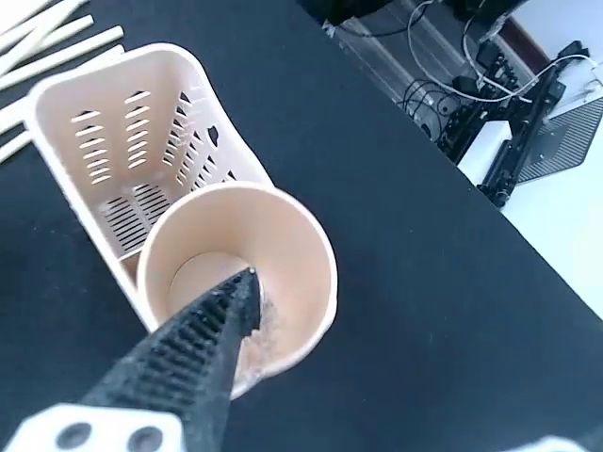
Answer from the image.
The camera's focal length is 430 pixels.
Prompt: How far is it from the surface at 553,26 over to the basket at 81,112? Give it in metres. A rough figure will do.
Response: It comes to 1.81 metres.

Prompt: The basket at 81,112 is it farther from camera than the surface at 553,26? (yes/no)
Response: no

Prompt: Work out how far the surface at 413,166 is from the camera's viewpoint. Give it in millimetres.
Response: 427 millimetres, roughly.

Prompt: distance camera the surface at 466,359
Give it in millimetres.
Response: The depth is 401 millimetres.

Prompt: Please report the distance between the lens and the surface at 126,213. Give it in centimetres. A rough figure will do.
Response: That's 32 centimetres.

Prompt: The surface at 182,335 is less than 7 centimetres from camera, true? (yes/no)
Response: no

